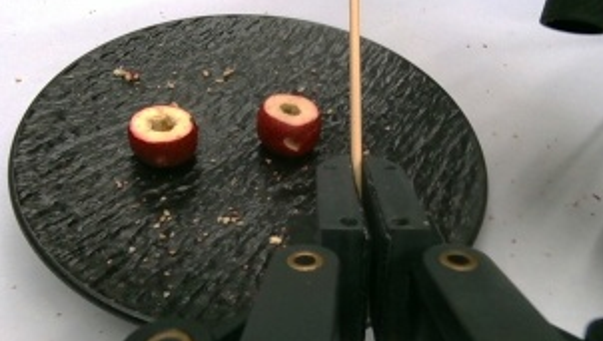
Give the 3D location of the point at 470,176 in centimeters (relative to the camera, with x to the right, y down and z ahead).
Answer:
(7.8, 0.3, 19.7)

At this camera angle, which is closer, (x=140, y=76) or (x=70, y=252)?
(x=70, y=252)

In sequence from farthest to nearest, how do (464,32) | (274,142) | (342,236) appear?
(464,32), (274,142), (342,236)

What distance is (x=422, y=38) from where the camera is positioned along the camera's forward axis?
0.33 metres

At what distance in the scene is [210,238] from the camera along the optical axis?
0.17 metres

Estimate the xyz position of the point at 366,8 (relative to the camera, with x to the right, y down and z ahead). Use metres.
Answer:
(0.053, -0.133, 0.353)

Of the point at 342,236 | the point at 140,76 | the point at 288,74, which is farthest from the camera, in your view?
the point at 288,74

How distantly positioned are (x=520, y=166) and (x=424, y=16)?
0.569 ft

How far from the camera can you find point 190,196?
0.18 meters

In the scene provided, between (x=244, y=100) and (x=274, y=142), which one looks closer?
(x=274, y=142)

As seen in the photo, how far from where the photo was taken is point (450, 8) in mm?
373

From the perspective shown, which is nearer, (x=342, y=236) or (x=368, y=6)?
(x=342, y=236)

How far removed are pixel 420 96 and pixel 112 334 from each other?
186mm

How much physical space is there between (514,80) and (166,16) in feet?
0.82

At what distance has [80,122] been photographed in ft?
0.65

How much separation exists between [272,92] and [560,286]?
0.17 metres

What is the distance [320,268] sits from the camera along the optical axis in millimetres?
69

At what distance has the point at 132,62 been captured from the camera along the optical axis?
0.769 feet

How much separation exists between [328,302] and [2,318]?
0.474ft

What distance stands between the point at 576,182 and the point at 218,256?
0.20m

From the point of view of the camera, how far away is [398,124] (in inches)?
9.01

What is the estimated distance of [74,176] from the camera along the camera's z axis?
177 mm

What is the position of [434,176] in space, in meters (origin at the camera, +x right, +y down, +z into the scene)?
(0.062, 0.003, 0.201)
